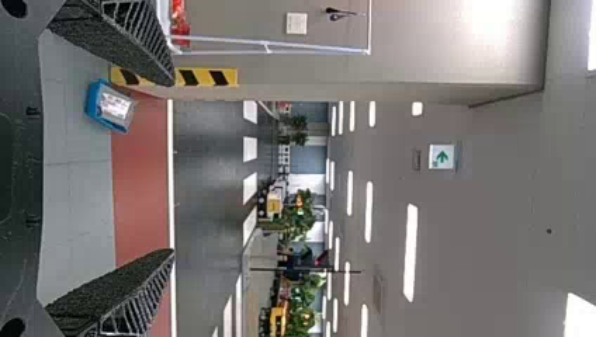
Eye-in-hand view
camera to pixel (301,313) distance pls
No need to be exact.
Roughly 10.5 m
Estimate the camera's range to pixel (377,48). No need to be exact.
Roughly 1.9 m
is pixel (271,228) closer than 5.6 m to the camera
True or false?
False
